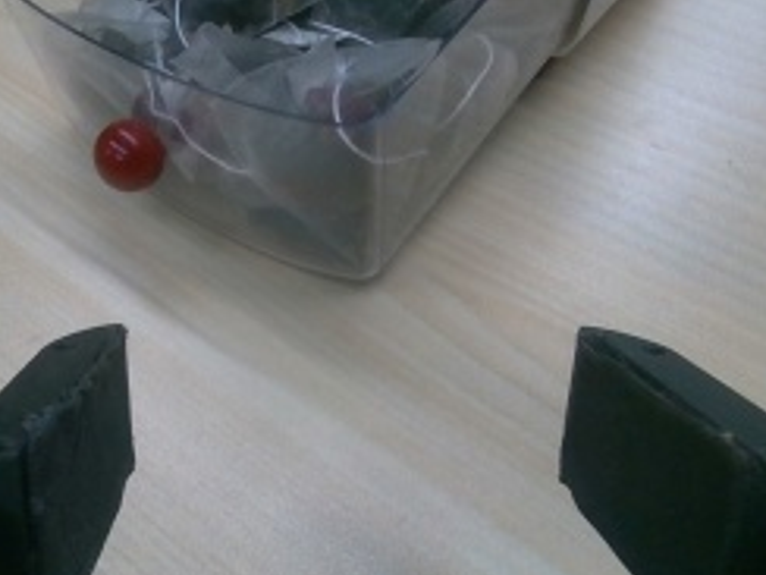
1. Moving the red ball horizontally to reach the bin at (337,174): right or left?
Right.
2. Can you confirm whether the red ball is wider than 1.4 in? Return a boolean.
False
